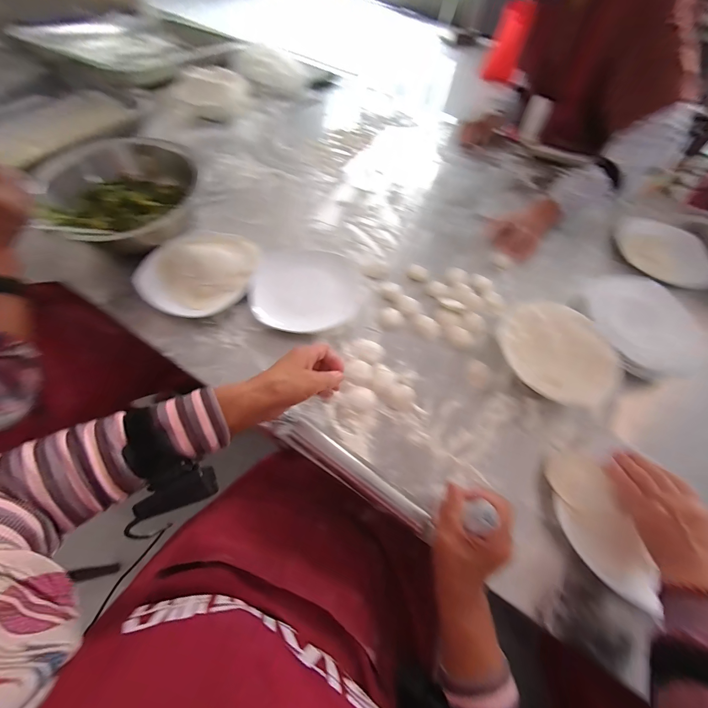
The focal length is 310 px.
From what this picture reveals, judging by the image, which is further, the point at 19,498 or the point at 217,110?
the point at 217,110

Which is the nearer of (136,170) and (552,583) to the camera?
(552,583)

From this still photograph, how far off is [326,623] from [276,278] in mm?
488

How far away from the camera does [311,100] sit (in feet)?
3.00

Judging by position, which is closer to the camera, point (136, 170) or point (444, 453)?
point (444, 453)

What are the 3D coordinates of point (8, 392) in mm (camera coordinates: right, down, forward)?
(-417, 47, 369)

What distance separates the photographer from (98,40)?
911 millimetres

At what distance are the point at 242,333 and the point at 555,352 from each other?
50.1cm

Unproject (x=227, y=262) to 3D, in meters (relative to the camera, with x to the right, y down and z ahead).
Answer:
(-0.223, -0.162, 0.541)

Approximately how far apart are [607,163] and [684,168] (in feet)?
3.10

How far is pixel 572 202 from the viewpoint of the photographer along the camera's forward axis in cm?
63.3

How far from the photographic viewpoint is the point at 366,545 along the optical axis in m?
0.44

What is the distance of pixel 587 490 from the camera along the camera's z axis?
1.302 feet

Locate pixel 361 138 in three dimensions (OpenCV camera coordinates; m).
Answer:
(0.020, -0.560, 0.796)

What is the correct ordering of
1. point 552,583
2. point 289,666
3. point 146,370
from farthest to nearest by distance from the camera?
point 146,370 → point 552,583 → point 289,666

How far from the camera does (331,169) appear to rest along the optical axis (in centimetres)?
74.6

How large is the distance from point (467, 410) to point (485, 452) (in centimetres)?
6.2

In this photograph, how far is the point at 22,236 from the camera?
19.25 inches

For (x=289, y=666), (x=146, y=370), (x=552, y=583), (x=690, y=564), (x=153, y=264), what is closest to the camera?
(x=289, y=666)

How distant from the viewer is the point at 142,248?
0.56m

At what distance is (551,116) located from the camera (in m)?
0.74

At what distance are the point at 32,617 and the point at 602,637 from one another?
54.2cm

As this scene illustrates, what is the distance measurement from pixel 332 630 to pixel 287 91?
1209 mm
